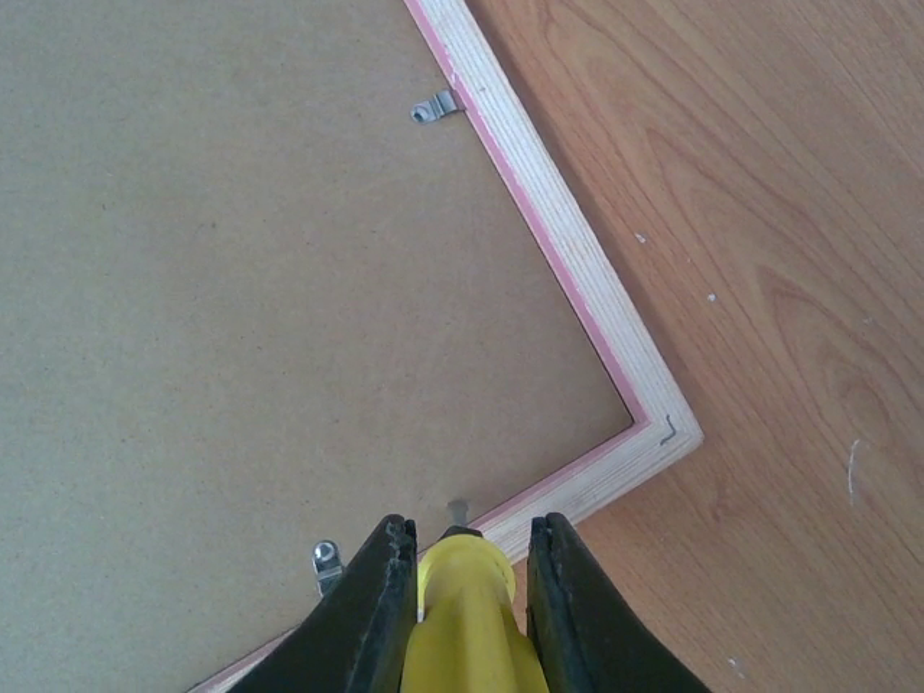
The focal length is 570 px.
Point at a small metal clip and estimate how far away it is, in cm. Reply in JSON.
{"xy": [441, 104], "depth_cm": 20.3}
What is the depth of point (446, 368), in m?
0.19
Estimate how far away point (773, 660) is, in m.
0.20
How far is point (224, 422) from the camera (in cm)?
17.9
